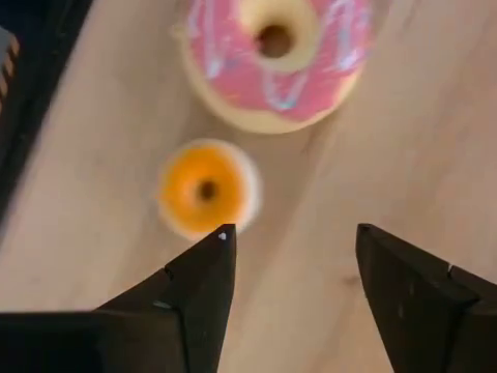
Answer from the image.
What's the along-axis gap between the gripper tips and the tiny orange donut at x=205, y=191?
Depth-wise, along the approach, the tiny orange donut at x=205, y=191 lies in front of the fingers by 0.050 meters.
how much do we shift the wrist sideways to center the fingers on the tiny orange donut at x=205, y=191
Relative to the jaws, the side-to-side position of the tiny orange donut at x=205, y=191 is 0.041 meters to the left.
